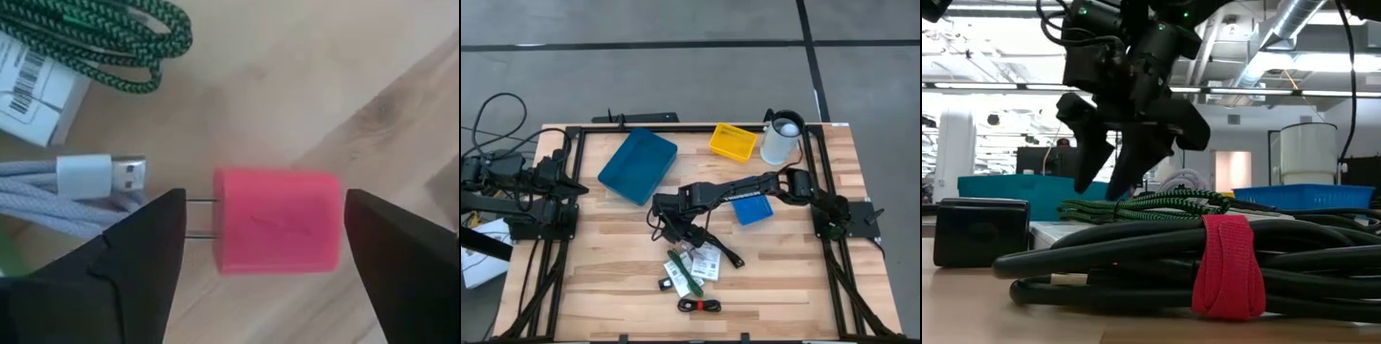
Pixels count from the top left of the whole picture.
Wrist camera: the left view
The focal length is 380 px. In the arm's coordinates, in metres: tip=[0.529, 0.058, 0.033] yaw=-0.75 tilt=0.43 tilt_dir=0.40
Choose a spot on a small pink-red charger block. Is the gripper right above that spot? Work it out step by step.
Small pink-red charger block: pixel (276, 220)
Spot straight below the gripper: (262, 199)
Error right in the image ≈ 0.005 m
Error up in the image ≈ -0.007 m
Image right, in the arm's axes = (cos(yaw), sin(yaw)) = (cos(-0.75), sin(-0.75)) = (0.732, -0.682)
Image up, in the arm's axes = (-sin(yaw), cos(yaw)) = (0.682, 0.732)
Move = error right × image right + error up × image up = 0.005 × (0.732, -0.682) + (-0.007) × (0.682, 0.732) = (-0.001, -0.009) m
Goal = tip + move = (0.529, 0.058) + (-0.001, -0.009) = (0.528, 0.049) m
Length of the move = √((-0.001)² + (-0.009)²) = 0.009 m
Lined up (within 0.02 m)? 0.009 < 0.02, so yes
